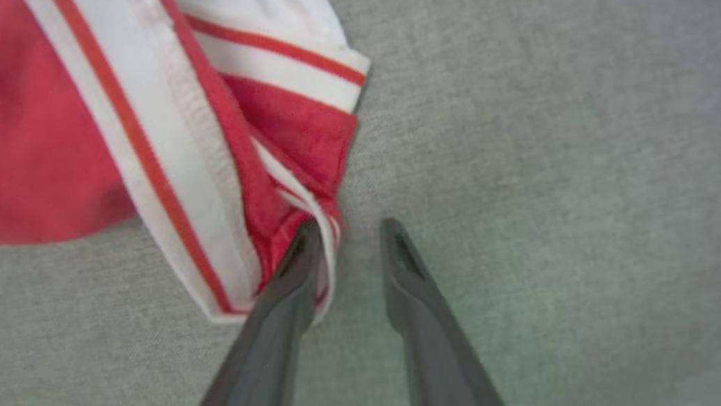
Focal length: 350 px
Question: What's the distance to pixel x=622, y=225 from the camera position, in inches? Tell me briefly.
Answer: It's about 4.4 in away.

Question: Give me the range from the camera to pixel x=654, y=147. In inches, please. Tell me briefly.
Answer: Pixel x=654, y=147 sits about 4.3 in away.

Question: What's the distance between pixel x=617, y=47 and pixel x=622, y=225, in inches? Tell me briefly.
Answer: Around 2.2 in, point to point.

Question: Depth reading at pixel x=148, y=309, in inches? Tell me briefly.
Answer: I'd say 4.3 in.

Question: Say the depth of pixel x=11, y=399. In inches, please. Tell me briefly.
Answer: About 4.4 in.

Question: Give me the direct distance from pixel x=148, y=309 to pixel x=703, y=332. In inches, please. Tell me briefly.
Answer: Just about 7.5 in.

